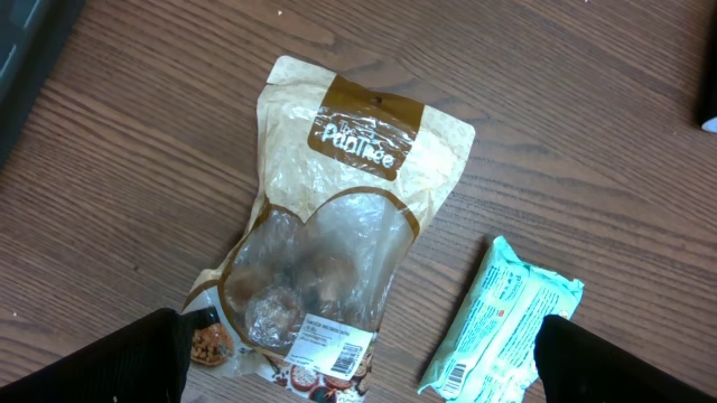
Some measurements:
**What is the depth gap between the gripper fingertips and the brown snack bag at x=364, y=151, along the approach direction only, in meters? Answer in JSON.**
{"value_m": 0.171}

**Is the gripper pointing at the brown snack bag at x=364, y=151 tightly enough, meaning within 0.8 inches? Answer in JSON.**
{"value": true}

